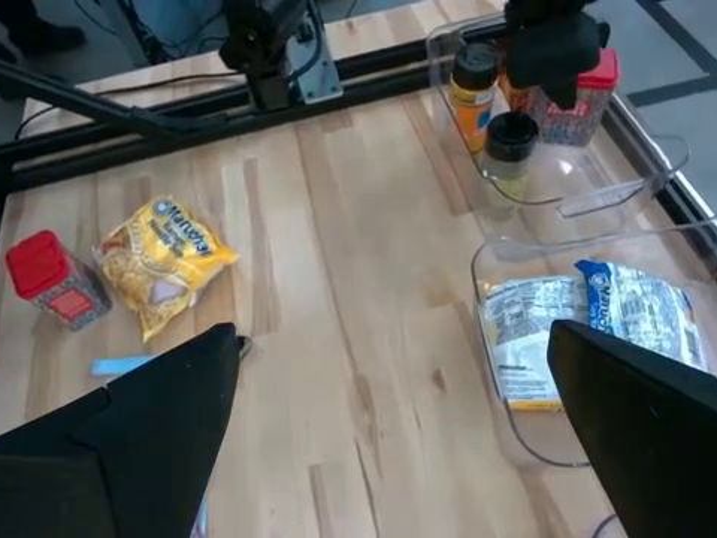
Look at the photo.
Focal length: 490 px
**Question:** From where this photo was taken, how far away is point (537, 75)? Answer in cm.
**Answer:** 33.7 centimeters

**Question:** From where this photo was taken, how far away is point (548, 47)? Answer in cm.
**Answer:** 32.5 centimeters

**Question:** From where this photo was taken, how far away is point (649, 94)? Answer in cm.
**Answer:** 170.8 centimeters

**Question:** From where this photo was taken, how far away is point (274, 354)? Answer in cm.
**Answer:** 45.7 centimeters

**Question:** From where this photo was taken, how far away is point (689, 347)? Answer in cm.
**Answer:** 37.4 centimeters

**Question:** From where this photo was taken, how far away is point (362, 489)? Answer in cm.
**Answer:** 39.0 centimeters

